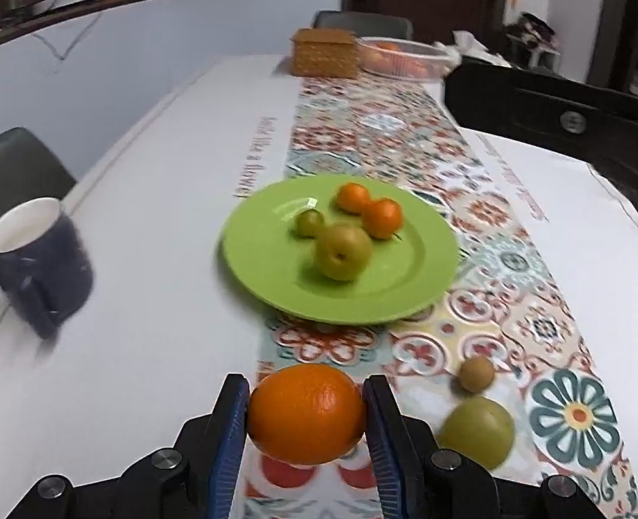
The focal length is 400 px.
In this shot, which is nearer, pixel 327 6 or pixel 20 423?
pixel 20 423

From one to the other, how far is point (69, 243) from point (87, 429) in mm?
150

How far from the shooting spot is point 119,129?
4.510 ft

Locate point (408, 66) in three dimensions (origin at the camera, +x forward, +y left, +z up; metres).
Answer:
(0.895, -0.226, 0.487)

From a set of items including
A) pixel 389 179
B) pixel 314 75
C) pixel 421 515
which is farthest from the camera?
pixel 314 75

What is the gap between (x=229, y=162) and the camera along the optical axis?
0.516 metres

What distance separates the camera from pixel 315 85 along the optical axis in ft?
2.705

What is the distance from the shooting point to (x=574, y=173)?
23.21 inches

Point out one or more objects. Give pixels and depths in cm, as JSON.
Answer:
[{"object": "small brown fruit", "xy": [475, 374], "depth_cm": 25.1}, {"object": "wicker box", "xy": [324, 53], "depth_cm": 85.1}, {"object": "green plate", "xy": [374, 299], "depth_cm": 31.1}, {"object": "dark blue mug", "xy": [40, 260], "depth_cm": 25.1}, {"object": "larger green fruit", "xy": [477, 431], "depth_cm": 20.4}]

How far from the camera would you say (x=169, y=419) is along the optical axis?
23.6 cm

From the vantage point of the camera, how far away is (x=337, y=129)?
0.620 meters

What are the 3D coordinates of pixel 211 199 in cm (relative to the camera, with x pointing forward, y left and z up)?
(44.2, 12.3, 7.0)

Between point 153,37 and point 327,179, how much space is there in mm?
1662

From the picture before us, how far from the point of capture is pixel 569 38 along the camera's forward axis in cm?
157.5

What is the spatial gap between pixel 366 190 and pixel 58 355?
333 mm

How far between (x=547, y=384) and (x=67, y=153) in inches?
53.14

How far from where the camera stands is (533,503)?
6.1 cm

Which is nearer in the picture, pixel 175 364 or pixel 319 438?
pixel 319 438
